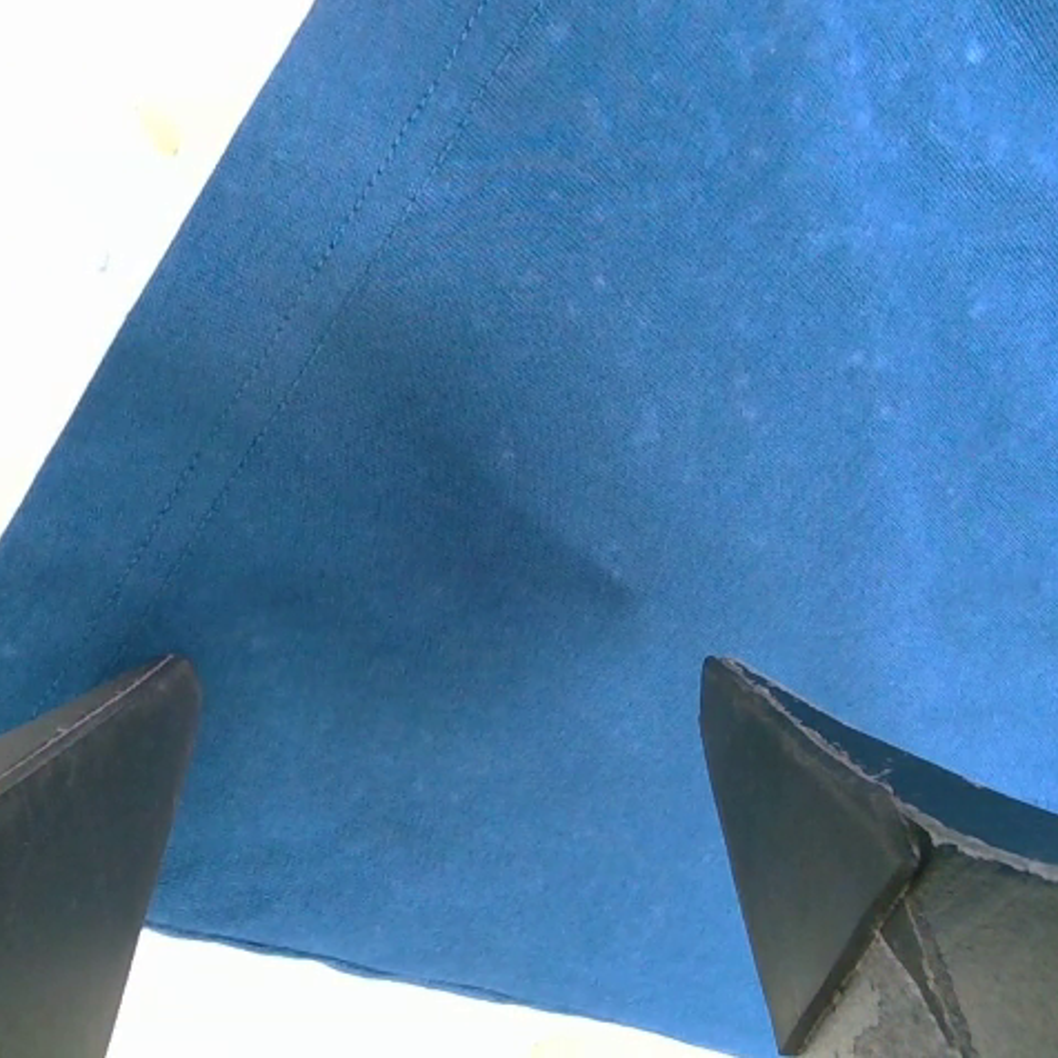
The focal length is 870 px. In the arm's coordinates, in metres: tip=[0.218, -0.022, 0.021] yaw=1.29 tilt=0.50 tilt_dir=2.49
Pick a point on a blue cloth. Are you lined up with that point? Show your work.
Blue cloth: pixel (583, 345)
Spot straight below the gripper: (432, 637)
Error right in the picture ≈ 0.025 m
Error up in the picture ≈ 0.053 m
Picture right, in the arm's axes = (cos(yaw), sin(yaw)) = (cos(1.29), sin(1.29)) = (0.277, 0.961)
Picture up, in the arm's axes = (-sin(yaw), cos(yaw)) = (-0.961, 0.277)
Move = error right × picture right + error up × picture up = 0.025 × (0.277, 0.961) + 0.053 × (-0.961, 0.277) = (-0.044, 0.039) m
Goal = tip + move = (0.218, -0.022) + (-0.044, 0.039) = (0.174, 0.017) m
Length of the move = √((-0.044)² + 0.039²) = 0.059 m
Lined up (within 0.02 m)? 0.059 ≥ 0.02, so no
